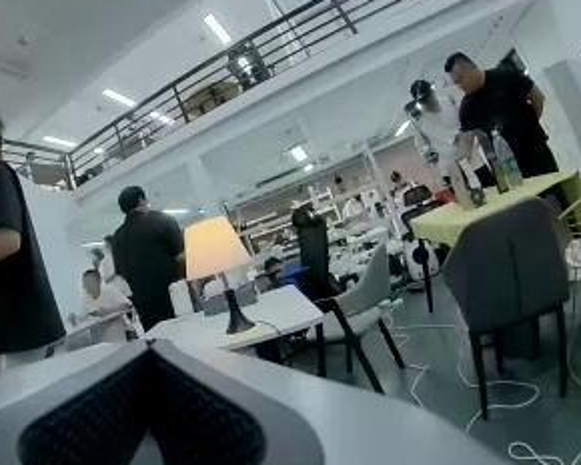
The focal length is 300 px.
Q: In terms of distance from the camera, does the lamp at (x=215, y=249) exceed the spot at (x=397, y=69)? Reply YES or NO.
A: NO
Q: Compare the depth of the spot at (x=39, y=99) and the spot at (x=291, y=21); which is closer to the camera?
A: spot at (x=291, y=21)
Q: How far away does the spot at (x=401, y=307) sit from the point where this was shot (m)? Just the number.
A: 2.88
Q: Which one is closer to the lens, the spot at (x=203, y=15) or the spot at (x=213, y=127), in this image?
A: spot at (x=213, y=127)
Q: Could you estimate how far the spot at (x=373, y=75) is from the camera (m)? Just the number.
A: 3.53
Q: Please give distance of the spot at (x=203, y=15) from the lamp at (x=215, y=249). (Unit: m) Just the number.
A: 5.65
